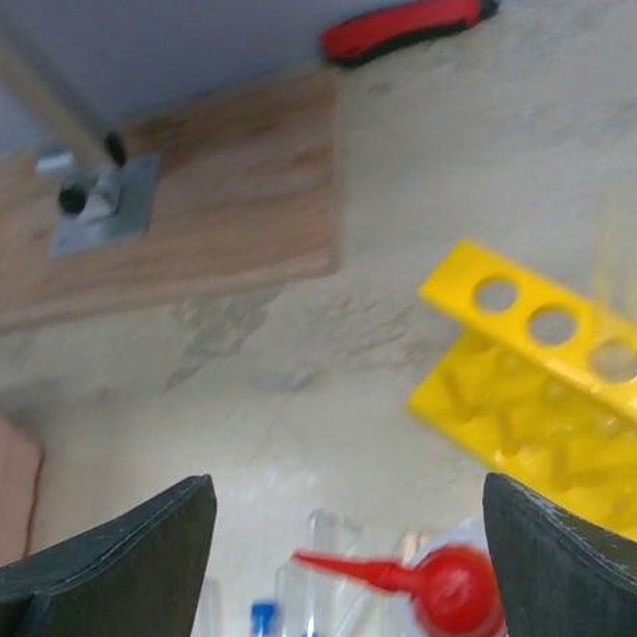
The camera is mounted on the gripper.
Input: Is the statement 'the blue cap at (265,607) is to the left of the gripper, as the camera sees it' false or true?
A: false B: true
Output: B: true
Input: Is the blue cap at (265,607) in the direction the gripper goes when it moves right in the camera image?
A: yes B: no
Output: B: no
